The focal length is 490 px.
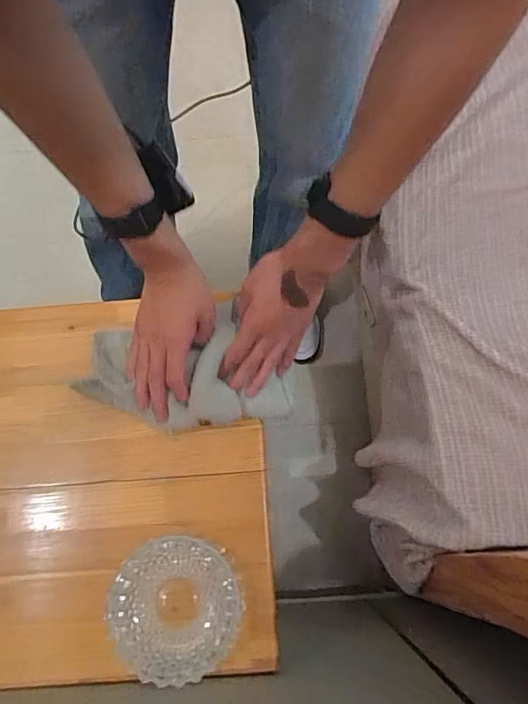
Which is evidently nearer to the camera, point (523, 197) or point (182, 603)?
point (182, 603)

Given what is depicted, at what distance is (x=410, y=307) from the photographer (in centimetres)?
66.0

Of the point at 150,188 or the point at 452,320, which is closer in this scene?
the point at 150,188

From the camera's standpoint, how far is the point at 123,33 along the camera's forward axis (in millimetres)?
524

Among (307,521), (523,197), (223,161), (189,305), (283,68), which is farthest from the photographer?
(223,161)

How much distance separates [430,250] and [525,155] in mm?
232

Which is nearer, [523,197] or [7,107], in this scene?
[7,107]

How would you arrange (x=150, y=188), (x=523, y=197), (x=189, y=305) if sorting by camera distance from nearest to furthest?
(x=150, y=188) → (x=189, y=305) → (x=523, y=197)

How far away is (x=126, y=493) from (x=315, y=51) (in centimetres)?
54.0

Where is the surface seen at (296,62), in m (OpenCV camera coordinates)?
(0.037, -0.336, 0.574)

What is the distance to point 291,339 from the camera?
531 millimetres

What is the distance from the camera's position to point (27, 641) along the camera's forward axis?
48.8 centimetres

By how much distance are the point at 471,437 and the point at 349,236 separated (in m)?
0.304

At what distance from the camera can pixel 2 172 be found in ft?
4.626

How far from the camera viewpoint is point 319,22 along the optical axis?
53.8 centimetres

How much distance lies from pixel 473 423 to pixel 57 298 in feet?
3.890

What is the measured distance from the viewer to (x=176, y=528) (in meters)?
0.524

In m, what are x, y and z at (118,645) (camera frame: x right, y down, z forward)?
(-0.140, 0.283, 0.474)

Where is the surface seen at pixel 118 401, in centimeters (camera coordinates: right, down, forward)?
(-16.2, 5.4, 54.7)

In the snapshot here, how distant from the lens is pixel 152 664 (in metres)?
0.464

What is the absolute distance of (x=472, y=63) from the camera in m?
0.291

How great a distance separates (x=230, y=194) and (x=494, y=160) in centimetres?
67.5

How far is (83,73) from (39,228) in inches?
46.07
